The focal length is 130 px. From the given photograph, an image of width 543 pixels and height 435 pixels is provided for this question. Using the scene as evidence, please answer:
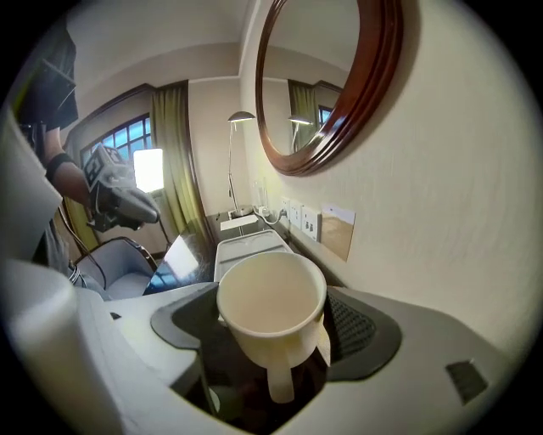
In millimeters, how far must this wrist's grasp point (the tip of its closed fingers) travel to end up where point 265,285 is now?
11

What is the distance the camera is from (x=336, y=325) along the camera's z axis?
0.076m

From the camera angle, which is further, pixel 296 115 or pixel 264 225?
pixel 264 225

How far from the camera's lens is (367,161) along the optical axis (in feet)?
0.573

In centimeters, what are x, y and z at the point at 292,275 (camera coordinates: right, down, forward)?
(1.8, 5.2, 11.4)

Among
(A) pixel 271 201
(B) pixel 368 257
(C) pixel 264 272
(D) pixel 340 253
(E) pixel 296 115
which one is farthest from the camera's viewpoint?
(A) pixel 271 201

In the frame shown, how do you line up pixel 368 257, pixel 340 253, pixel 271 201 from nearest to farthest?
pixel 368 257 → pixel 340 253 → pixel 271 201

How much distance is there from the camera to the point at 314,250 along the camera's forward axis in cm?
39.1

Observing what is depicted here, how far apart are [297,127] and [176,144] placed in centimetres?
151.6

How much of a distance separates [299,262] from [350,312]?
0.195 feet

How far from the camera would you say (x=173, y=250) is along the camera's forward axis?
1.601 feet

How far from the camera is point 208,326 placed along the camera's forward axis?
80mm

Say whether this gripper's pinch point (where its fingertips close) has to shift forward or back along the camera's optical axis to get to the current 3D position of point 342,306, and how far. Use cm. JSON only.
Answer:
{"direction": "back", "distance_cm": 3.4}

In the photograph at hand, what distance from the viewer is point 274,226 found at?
24.86 inches

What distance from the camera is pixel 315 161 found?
275 millimetres

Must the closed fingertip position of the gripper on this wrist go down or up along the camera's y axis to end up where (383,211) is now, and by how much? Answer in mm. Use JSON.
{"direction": "up", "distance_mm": 67}

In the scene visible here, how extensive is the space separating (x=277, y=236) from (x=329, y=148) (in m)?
0.344

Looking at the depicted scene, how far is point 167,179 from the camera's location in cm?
121.1

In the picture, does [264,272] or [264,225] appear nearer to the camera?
[264,272]

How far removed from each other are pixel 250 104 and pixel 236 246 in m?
1.057

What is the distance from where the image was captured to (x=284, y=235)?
54.6cm

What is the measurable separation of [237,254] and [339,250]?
1.003 feet

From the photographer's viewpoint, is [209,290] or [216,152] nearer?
[209,290]

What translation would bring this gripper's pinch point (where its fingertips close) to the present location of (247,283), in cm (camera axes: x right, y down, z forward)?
(-1.7, 0.6, 0.5)

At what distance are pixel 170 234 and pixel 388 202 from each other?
2.051m

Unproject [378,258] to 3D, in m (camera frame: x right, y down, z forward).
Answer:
(0.187, 0.068, 0.182)

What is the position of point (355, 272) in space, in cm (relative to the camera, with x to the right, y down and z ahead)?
(17.9, 11.4, 23.9)
